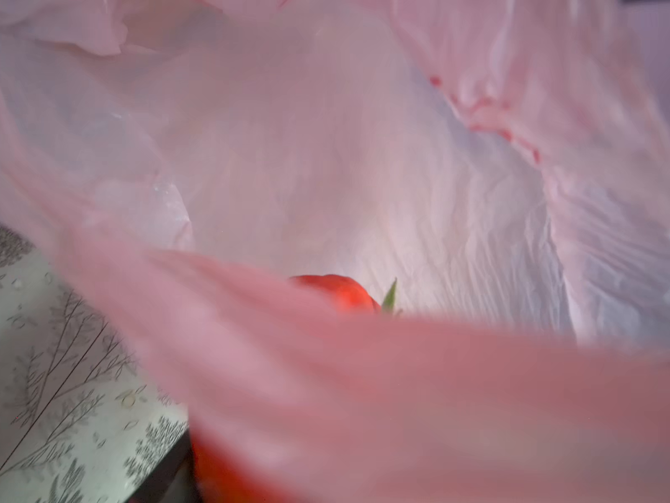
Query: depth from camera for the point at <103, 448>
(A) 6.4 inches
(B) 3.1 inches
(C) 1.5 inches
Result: A
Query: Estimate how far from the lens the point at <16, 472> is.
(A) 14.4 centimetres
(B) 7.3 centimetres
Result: A
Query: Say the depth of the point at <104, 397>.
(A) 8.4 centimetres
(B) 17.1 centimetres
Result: B
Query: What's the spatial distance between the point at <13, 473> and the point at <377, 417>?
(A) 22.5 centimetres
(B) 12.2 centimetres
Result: A
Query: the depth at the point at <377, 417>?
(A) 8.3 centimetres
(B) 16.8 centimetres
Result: A
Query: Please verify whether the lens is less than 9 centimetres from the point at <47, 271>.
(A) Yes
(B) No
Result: B
